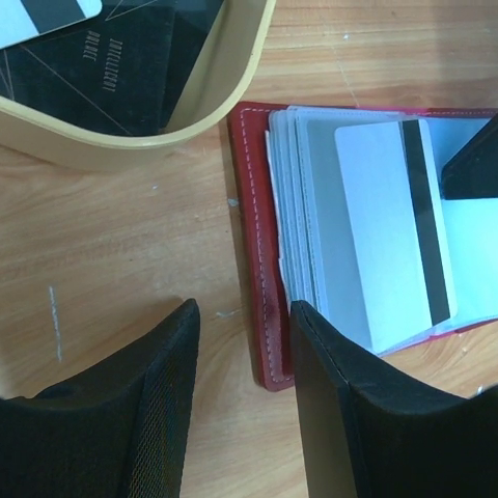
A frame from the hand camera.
Q: lateral delta fingertips to the black card at column 98, row 73
A: Roughly 3.9 cm to the left for the black card at column 98, row 73.
Q: lateral delta fingertips to the white card at column 383, row 239
A: Roughly 5.4 cm to the right for the white card at column 383, row 239.
Q: Checking: how far is the black card at column 98, row 73 from my camera right now?
A: Looks like 12.0 cm.
Q: Distance of the white card at column 383, row 239 from the lens?
A: Around 17.3 cm.
